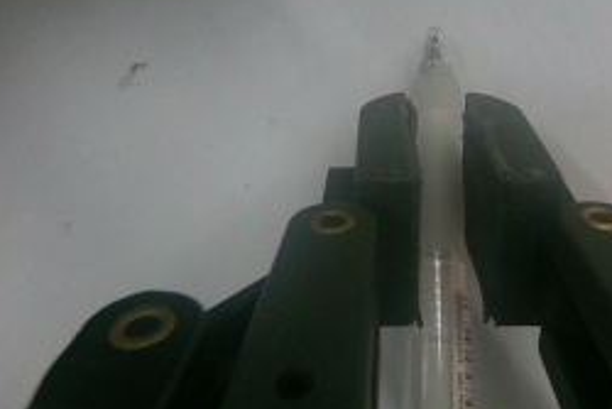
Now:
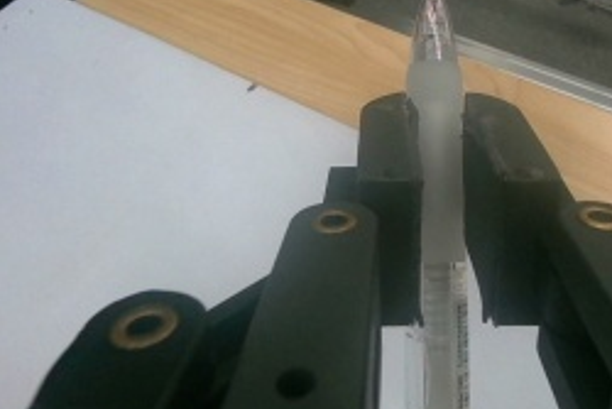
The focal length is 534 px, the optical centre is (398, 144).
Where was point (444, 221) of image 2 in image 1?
moved
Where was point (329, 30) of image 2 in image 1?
out of view
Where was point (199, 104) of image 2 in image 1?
out of view
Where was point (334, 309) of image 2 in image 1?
on the gripper
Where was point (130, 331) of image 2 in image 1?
on the gripper
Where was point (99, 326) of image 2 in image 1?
on the gripper
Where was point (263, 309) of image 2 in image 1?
on the gripper
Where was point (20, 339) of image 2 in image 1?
out of view
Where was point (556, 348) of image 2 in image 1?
on the gripper
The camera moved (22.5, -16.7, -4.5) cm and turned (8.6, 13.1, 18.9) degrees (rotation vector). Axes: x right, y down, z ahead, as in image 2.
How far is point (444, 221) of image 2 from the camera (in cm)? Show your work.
In image 1: it moved, so can't triangulate
Estimated depth ≈ 9.4 cm
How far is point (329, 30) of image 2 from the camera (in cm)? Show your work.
In image 1: out of view, so can't triangulate
Estimated depth ≈ 38.5 cm
